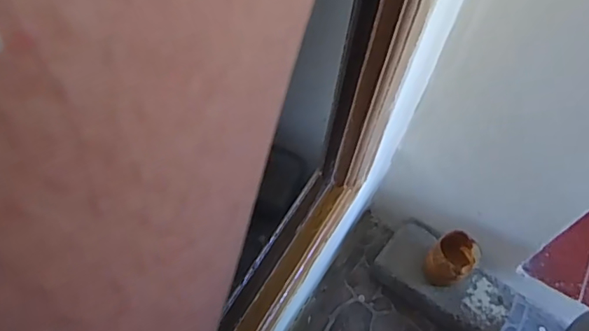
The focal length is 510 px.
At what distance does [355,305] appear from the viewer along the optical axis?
847 mm

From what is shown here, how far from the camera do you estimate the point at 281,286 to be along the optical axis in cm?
52.8

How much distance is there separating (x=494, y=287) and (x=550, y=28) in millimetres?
448

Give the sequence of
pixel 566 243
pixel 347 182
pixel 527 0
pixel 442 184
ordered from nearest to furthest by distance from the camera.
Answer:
1. pixel 527 0
2. pixel 347 182
3. pixel 442 184
4. pixel 566 243

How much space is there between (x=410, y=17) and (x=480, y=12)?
188mm

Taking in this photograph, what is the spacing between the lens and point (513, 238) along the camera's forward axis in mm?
784

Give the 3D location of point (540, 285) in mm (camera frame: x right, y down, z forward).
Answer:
(389, 191, 836)

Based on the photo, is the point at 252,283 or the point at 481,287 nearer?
the point at 252,283

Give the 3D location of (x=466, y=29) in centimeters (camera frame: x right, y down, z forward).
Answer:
(17.9, -14.2, 54.6)

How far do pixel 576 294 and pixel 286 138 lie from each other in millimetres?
529

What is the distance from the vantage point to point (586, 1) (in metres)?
0.49

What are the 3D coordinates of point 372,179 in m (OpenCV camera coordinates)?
(0.125, 0.022, 0.824)

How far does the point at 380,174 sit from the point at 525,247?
23.7cm

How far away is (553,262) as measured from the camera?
86.0 cm

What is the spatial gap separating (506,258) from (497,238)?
4.8 centimetres

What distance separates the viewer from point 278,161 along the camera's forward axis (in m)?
0.93

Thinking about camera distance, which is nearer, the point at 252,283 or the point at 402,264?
the point at 252,283

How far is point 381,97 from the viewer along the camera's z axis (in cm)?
45.8

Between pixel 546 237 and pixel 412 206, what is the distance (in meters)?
0.20

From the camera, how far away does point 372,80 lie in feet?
1.43

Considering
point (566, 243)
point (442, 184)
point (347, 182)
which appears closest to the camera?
point (347, 182)

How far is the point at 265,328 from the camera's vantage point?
0.52 m

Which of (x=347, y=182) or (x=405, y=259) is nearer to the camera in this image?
(x=347, y=182)
